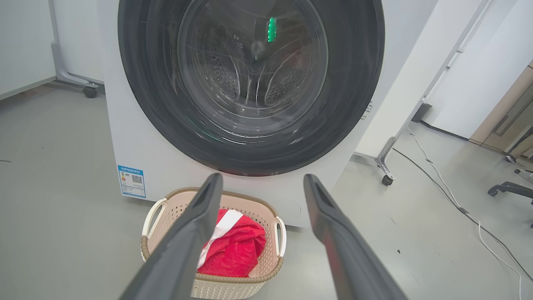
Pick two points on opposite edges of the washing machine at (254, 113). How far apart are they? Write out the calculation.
Actual size ~ 55.5 cm
Edges: (108, 113), (362, 113)
Apparent size = 362 - 108 = 254 px
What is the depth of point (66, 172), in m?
0.55
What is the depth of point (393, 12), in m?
0.34
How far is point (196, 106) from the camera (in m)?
0.43
